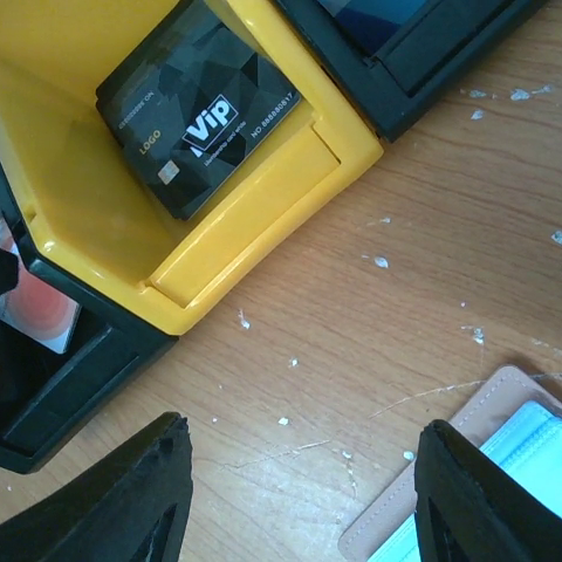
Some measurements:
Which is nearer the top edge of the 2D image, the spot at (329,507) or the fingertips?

the fingertips

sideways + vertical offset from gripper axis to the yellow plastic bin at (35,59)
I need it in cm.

14.5 cm left / 6.5 cm up

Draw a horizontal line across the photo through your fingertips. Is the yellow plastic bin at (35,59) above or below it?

above

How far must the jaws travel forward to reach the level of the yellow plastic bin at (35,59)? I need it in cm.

19.5 cm

